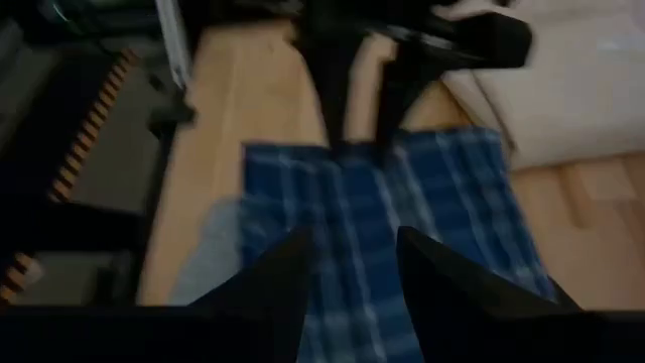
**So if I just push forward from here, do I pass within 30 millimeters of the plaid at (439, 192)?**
No.

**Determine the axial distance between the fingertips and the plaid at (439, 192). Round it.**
~10 centimeters.

